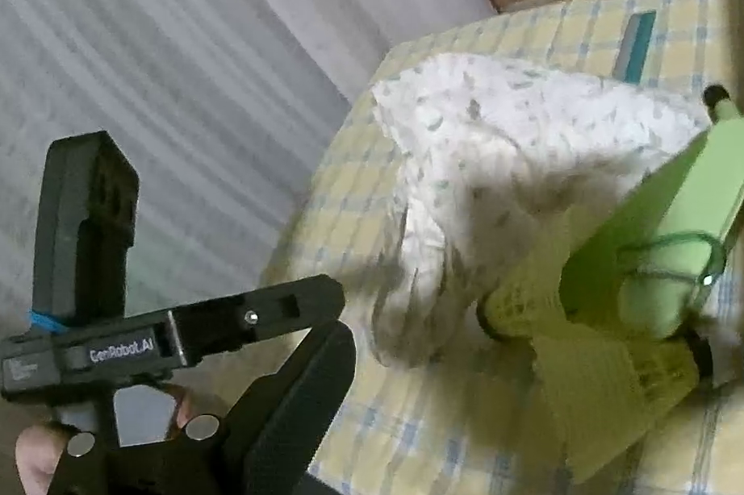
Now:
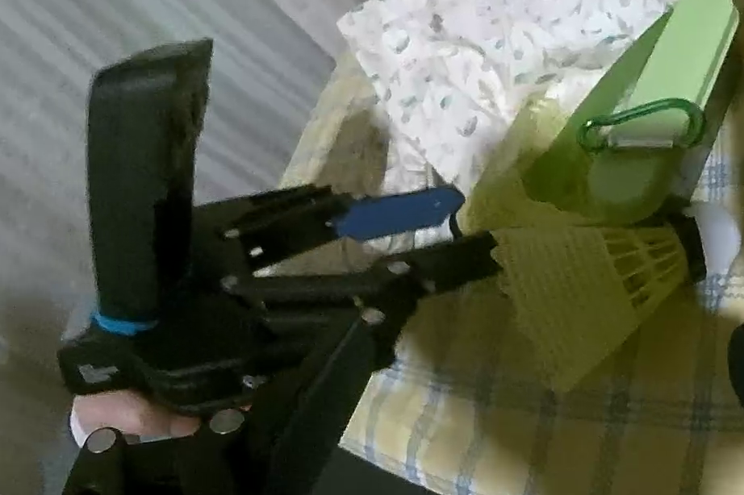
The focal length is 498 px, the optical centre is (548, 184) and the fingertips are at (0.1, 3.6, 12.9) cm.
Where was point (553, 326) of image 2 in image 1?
[573, 419]
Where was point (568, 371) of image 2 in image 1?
[585, 460]
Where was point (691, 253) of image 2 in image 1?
[702, 370]
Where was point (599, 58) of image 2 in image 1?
[627, 165]
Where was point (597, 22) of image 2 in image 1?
[630, 131]
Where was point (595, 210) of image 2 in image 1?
[622, 327]
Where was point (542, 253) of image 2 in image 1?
[569, 353]
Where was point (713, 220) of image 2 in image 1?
[723, 342]
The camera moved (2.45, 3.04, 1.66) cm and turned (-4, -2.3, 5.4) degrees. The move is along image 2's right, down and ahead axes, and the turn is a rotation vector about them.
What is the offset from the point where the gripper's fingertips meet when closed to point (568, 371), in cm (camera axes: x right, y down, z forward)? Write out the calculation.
Same point in image 1: (585, 460)
Lens distortion: too large to triangulate
Depth: about 15.0 cm
Right of the camera: about 0.6 cm
Down from the camera: about 5.9 cm
From the fingertips = (right, down, depth) - fingertips = (0.6, 5.9, 15.0) - (0.1, 3.6, 12.9) = (0.5, 2.3, 2.1) cm
Would closing now pinch that exact spot? no
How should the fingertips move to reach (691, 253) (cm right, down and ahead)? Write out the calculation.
Same point in image 1: (702, 370)
Lens distortion: too large to triangulate
Depth: about 16.1 cm
Right of the camera: about 4.8 cm
Down from the camera: about 2.3 cm
From the fingertips = (right, down, depth) - fingertips = (4.8, 2.3, 16.1) - (0.1, 3.6, 12.9) = (4.7, -1.3, 3.2) cm
Would closing now pinch that exact spot? no
